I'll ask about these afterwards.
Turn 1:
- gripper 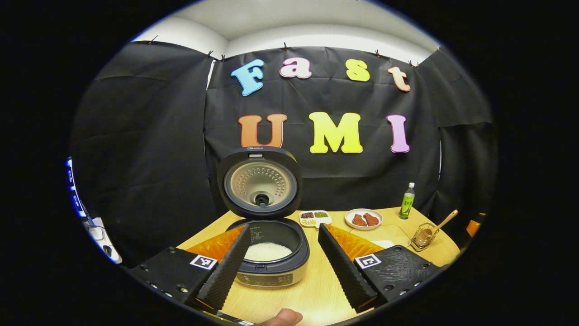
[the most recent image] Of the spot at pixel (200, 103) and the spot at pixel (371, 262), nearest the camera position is the spot at pixel (371, 262).
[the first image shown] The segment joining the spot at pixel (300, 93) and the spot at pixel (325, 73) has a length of 25 cm.
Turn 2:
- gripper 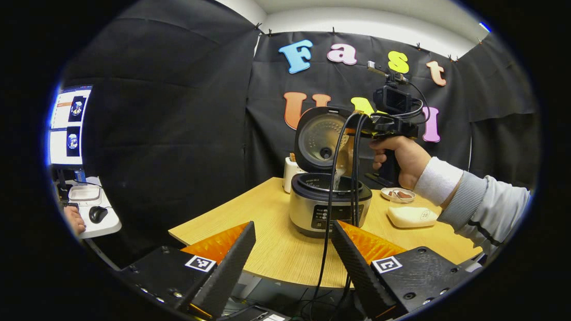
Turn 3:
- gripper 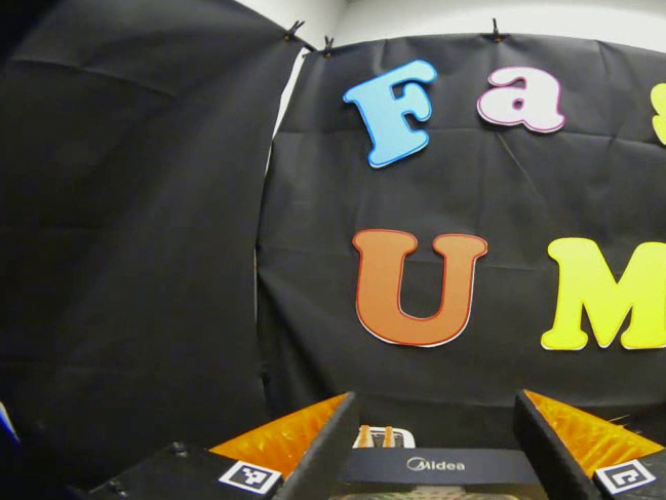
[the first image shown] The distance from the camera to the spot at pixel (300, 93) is 80 cm.
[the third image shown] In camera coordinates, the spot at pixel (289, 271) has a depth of 81 cm.
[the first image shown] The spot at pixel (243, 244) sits 11 cm from the camera.
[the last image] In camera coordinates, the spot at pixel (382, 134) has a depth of 78 cm.
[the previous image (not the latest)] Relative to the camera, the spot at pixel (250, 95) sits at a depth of 102 cm.
